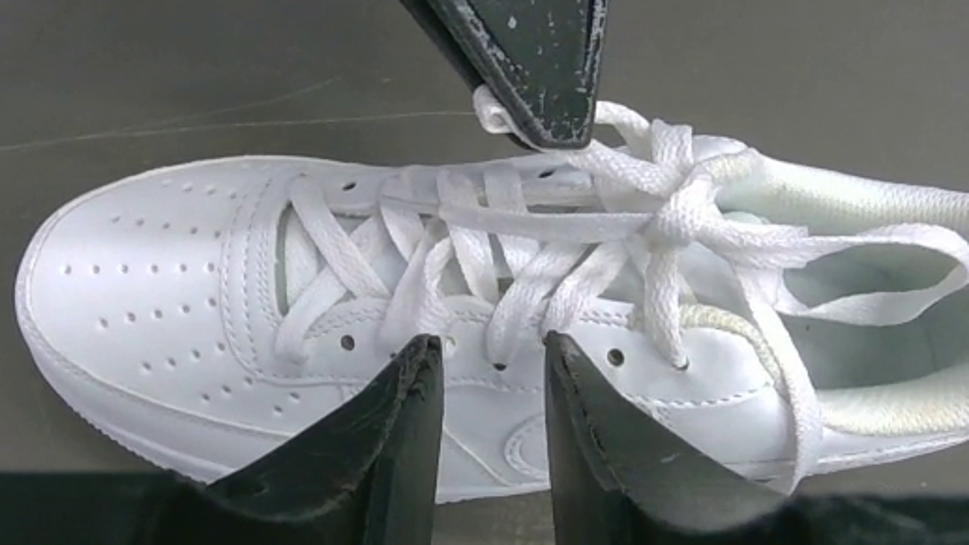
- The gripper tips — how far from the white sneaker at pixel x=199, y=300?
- Approximately 84 millimetres
